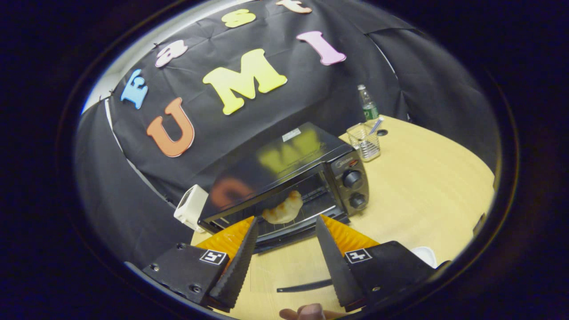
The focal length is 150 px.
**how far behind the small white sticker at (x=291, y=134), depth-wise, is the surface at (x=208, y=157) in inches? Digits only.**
11

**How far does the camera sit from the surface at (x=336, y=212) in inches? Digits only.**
11

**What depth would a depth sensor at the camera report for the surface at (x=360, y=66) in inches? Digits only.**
21

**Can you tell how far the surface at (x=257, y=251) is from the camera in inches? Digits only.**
12

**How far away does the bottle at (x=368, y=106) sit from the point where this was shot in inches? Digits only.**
18

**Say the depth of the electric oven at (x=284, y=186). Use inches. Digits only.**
8

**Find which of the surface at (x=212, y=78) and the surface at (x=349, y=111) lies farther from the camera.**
surface at (x=349, y=111)

